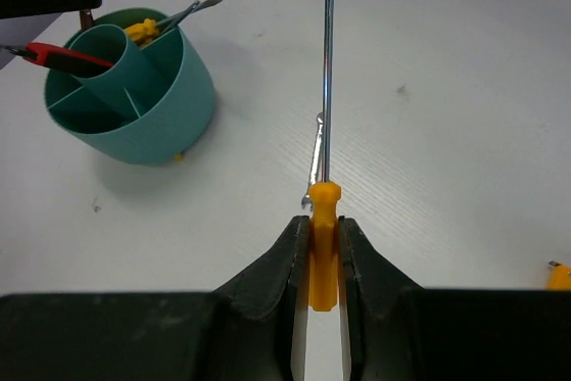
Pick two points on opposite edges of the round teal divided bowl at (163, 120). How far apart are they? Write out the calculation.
Physical span ≈ 13.6 cm
Edge pixels: (96, 148), (173, 27)
Span in the image = √((173 - 96)² + (148 - 27)²) = 143 px
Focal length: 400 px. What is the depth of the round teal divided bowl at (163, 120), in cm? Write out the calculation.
Distance from the camera = focal length · physical span / span in the image = 400 · 13.6 / 143 = 38.0 cm
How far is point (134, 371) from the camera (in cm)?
3.0
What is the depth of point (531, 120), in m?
0.393
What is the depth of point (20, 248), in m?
0.433
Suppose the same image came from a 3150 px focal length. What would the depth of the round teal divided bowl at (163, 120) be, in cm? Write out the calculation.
Distance from the camera = focal length · physical span / span in the image = 3150 · 13.6 / 143 = 299.6 cm
